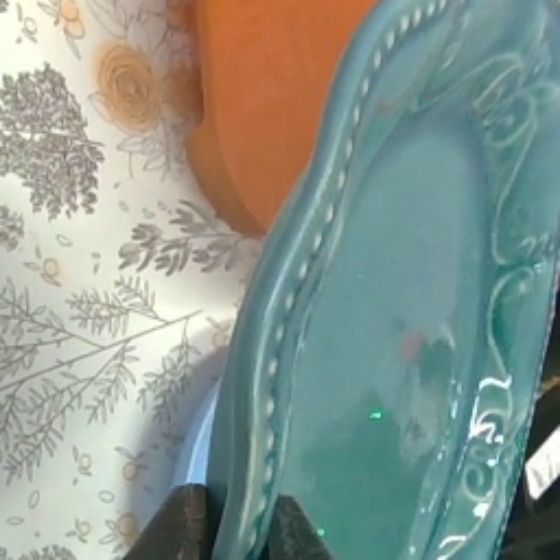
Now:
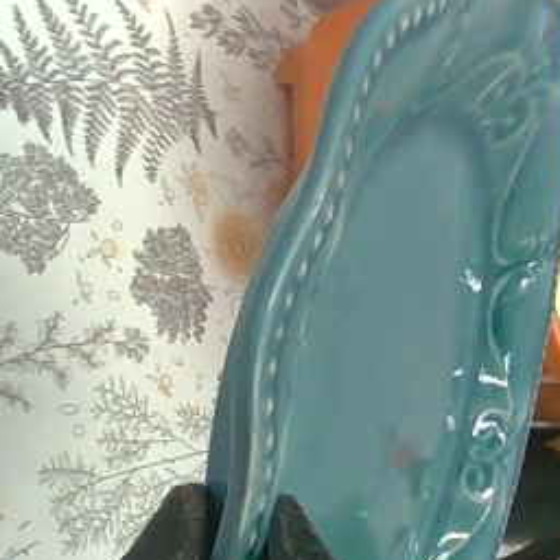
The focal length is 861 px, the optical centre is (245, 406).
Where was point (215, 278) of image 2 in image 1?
[104, 131]
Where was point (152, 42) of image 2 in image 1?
out of view
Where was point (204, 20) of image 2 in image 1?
out of view
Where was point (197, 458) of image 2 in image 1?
[102, 355]
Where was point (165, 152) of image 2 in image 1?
out of view
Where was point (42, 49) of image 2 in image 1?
out of view
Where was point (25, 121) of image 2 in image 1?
out of view
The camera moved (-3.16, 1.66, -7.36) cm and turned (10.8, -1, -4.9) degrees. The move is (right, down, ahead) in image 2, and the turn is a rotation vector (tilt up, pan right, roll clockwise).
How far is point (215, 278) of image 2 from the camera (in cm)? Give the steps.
In image 1: (104, 131)
Lens distortion: small
Without the rotation = (104, 131) rotated by (-10.8, 1, 4.9) degrees = (141, 292)
Parallax in x = 141 − 215 = -74 px
Pixels from centre = 141 − 245 = -104 px
Depth = (focal length × move right − pixels from centre × move ahead) / parallax = (861 × (-3.16) − (-104) × (-7.36)) / (-74) = (-2720.76 − 765.44) / (-74) = -3486.2 / (-74) = 47.1 cm
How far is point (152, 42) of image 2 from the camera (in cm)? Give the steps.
In image 1: out of view, so can't triangulate
Depth by eye ≈ 44.9 cm
